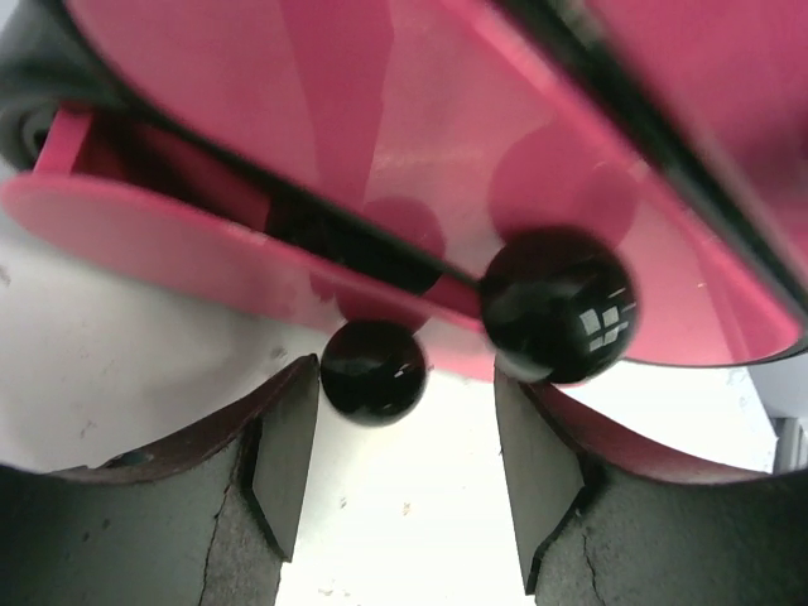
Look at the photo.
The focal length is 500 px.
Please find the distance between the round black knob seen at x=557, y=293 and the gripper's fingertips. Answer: 71 mm
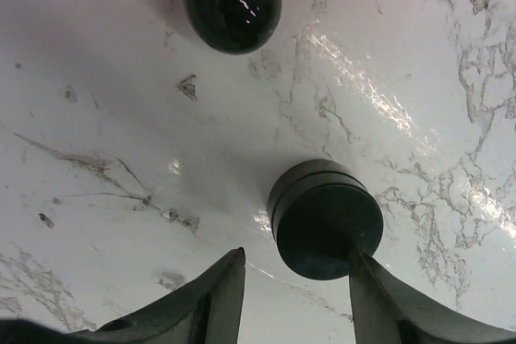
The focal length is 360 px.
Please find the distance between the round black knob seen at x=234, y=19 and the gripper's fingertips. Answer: 88 mm
